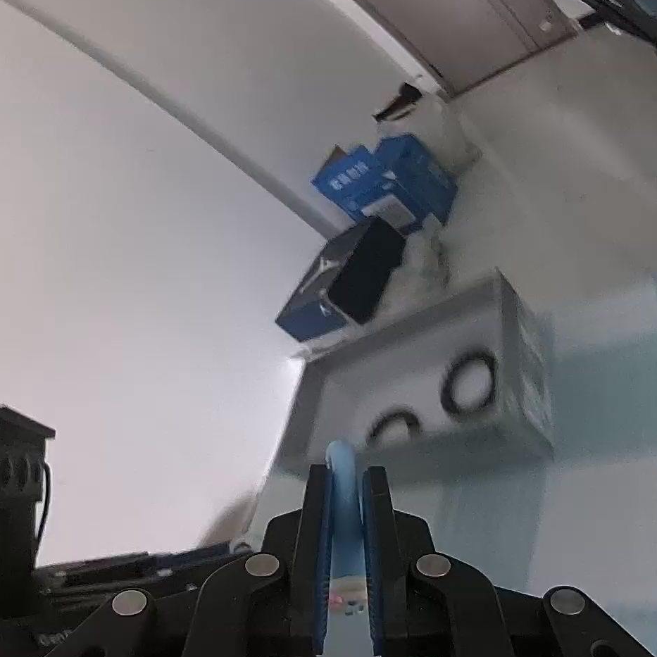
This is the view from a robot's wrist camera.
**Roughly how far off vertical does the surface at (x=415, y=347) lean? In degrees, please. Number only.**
9

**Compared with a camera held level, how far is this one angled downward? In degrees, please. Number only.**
24

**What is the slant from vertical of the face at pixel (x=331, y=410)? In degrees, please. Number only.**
2

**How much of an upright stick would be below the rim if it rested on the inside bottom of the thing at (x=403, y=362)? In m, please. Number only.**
0.056

